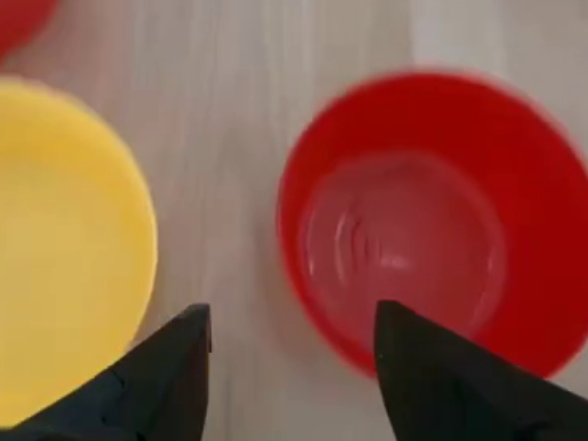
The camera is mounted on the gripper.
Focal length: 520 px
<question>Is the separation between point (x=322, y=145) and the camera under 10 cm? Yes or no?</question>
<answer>no</answer>
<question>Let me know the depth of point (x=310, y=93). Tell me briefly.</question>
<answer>It's roughly 23.9 cm from the lens.</answer>
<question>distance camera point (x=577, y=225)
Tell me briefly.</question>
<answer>20.1 cm or so.</answer>
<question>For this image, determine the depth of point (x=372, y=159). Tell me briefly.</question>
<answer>Looks like 23.1 cm.</answer>
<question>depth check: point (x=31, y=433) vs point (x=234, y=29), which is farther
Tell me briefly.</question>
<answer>That would be point (x=234, y=29).</answer>
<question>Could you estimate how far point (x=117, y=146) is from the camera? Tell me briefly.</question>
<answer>Around 17.0 cm.</answer>
